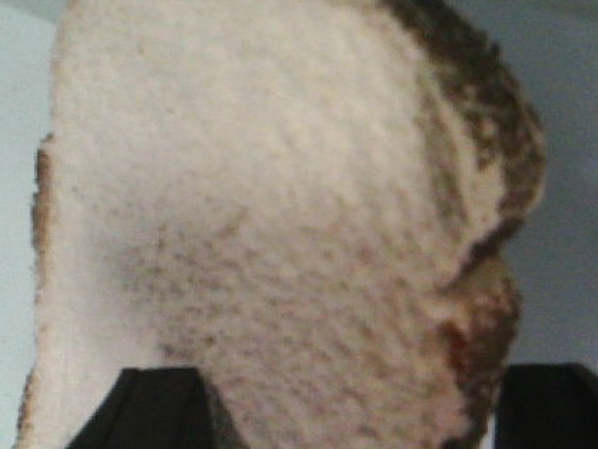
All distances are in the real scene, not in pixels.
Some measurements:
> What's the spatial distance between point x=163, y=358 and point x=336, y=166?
53 mm
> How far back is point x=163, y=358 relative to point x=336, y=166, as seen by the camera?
31 mm
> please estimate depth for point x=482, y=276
90 mm
